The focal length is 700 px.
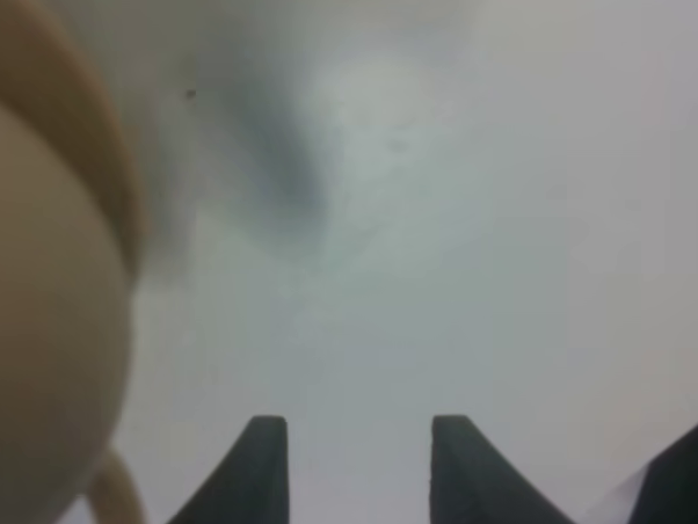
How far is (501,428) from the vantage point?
22.6cm

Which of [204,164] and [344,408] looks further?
[344,408]

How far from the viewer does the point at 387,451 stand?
21.8 centimetres

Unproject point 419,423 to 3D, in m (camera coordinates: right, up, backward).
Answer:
(0.021, -0.049, -0.214)

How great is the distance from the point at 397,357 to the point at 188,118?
0.292 ft

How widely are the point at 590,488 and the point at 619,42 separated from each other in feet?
0.541

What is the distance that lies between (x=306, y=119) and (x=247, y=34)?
0.071 ft

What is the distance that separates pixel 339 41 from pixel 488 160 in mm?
50

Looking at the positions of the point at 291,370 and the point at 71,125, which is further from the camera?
the point at 291,370

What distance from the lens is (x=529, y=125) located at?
0.170 meters

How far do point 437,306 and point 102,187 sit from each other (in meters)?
0.091

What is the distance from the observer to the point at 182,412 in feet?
0.621

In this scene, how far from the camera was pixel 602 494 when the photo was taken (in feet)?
0.860

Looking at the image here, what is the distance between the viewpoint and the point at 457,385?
21.0cm

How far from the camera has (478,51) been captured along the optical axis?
0.505 ft

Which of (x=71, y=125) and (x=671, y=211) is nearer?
(x=71, y=125)

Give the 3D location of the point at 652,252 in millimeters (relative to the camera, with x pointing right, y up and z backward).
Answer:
(86, 3, -200)

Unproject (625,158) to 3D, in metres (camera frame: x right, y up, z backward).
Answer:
(0.072, 0.027, -0.183)

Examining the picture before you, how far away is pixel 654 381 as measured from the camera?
0.232m

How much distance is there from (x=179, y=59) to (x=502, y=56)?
7.0cm

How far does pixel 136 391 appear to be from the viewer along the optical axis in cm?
18.3
